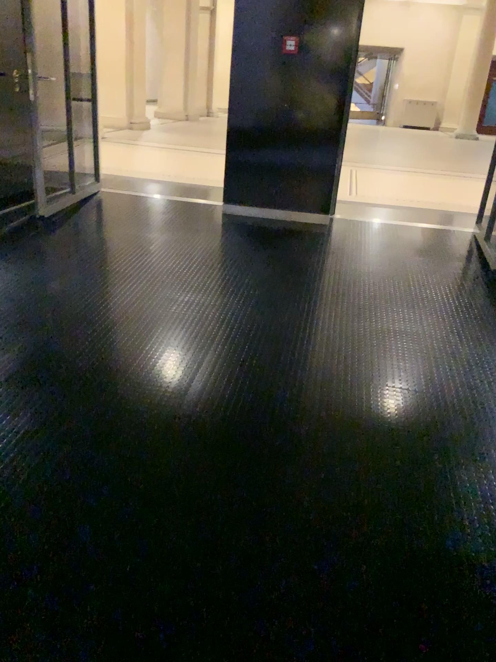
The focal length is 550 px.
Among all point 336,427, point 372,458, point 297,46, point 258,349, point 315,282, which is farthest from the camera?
point 297,46

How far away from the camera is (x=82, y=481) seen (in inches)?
78.6

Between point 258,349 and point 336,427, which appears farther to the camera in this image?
point 258,349

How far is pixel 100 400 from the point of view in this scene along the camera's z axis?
2455mm

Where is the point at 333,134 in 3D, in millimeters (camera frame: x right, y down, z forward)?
(753, -1651, 4797)

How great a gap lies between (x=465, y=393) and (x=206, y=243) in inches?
95.6

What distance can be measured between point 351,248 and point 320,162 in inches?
34.4

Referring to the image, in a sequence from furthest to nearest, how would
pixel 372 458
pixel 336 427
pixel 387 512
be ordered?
pixel 336 427 > pixel 372 458 > pixel 387 512

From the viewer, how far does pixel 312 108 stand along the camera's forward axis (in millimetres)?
4746

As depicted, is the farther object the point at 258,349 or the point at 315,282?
the point at 315,282

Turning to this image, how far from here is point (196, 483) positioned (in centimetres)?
202

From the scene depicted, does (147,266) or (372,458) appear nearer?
(372,458)

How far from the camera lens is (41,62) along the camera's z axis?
4094 mm

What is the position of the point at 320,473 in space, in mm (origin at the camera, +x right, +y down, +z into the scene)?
(284, 577, 2125)

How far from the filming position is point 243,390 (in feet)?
8.59

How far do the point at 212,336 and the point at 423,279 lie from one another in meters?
1.82

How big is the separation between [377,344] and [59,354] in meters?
1.71

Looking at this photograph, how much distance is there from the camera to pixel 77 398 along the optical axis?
245cm

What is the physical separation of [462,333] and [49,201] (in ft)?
11.3

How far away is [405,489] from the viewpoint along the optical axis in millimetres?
2072

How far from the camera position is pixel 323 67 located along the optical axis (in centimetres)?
462

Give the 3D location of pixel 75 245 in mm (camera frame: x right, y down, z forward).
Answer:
(-1312, -595, 4188)

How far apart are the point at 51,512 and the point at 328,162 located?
12.8ft
